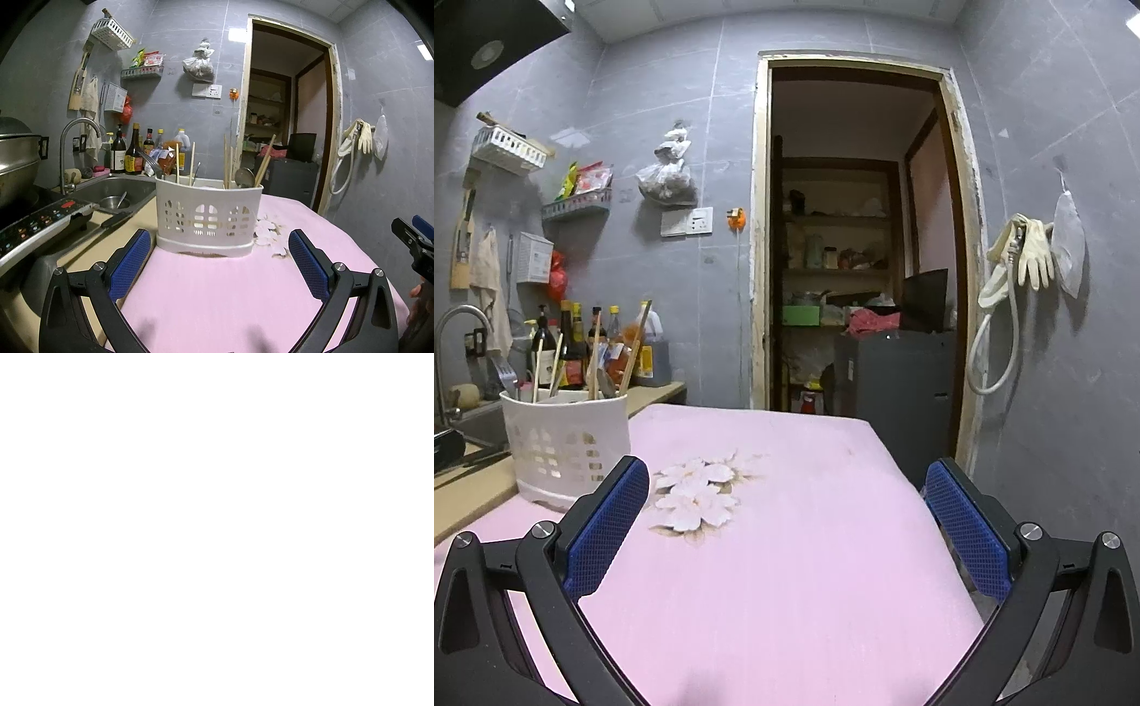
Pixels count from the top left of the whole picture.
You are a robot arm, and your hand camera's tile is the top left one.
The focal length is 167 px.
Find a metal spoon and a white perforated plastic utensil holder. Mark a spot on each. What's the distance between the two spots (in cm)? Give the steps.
Metal spoon: at (244, 176), depth ~ 29.4 cm
White perforated plastic utensil holder: at (209, 217), depth ~ 26.0 cm
Difference across the image ~ 8.9 cm
Depth difference = 29.4 - 26.0 = 3.4 cm
Straight-line distance = sqrt(difference across the image**2 + depth difference**2) = sqrt(8.9**2 + 3.4**2) = 9.5 cm
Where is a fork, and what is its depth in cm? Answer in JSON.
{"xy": [152, 163], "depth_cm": 28.5}
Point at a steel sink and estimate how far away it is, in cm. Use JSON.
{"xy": [114, 190], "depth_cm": 69.8}
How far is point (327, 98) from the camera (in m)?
0.974
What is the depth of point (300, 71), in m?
1.614
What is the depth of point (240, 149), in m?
0.969
